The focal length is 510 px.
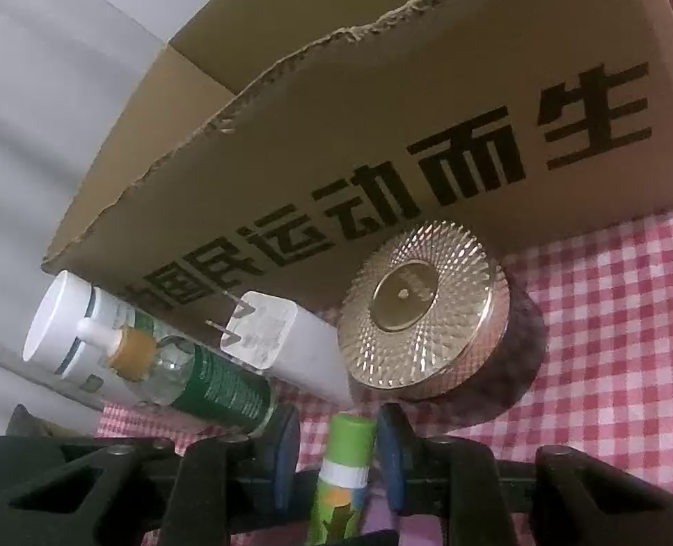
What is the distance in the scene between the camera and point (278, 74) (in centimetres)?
12.3

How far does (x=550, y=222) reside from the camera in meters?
0.160

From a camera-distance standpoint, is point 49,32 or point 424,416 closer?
point 424,416

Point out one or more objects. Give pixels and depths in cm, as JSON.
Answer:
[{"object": "stick", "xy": [339, 503], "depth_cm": 13.0}, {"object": "green cap", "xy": [351, 434], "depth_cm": 13.7}]

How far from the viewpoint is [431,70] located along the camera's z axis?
0.116m

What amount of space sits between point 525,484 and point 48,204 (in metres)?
1.322

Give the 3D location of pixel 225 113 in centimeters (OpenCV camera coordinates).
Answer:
(-3.1, -4.4, 13.8)

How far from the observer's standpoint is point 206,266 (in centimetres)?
22.0

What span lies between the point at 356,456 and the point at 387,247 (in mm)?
67

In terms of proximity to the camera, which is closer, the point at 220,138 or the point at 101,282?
the point at 220,138

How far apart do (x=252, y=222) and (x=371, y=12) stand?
0.683ft

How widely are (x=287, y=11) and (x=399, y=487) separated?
323 mm

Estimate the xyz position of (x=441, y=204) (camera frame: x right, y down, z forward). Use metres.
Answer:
(0.033, -0.022, 0.162)

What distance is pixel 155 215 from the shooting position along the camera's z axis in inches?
7.43

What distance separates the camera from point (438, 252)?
0.491 feet

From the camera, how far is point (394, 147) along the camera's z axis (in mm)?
142

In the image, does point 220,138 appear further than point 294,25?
No

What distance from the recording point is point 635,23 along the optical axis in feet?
0.302
